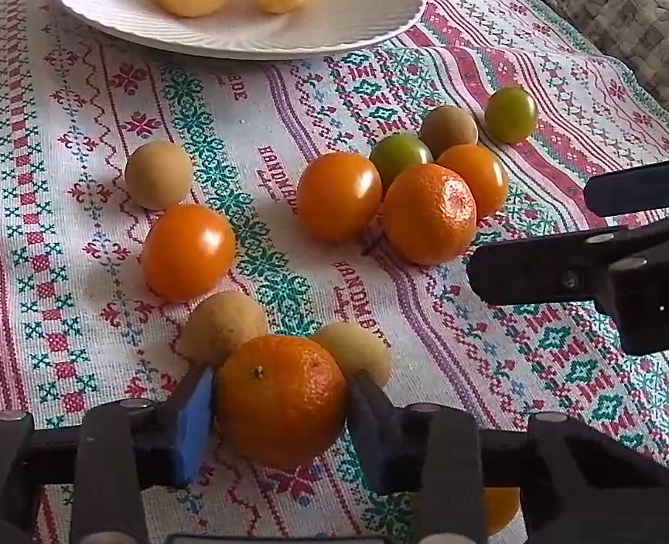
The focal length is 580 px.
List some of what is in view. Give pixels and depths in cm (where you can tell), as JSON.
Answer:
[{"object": "white plate", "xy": [111, 2]}, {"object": "mandarin", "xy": [281, 398], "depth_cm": 13.4}]

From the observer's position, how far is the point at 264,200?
23.6 cm

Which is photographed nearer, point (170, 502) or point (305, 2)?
point (170, 502)

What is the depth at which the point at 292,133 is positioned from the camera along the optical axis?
0.863 feet

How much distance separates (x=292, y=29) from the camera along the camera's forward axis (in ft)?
1.01

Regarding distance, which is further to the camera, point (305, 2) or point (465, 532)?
point (305, 2)

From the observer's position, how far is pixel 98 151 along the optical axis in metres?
0.23

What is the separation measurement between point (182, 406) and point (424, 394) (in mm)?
102

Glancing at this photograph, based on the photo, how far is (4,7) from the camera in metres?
0.28

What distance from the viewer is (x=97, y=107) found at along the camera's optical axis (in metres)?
0.24

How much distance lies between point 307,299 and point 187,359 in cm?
4.8

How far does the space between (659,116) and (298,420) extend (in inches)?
13.87

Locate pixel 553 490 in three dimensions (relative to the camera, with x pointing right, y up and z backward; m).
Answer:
(0.033, -0.032, -0.076)

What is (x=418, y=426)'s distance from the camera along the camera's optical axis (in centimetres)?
10.7

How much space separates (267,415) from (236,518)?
0.140ft

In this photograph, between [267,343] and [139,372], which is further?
[139,372]

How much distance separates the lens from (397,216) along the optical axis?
21.4 cm

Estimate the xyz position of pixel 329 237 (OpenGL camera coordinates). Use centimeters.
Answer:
(-0.2, 1.3, -21.8)
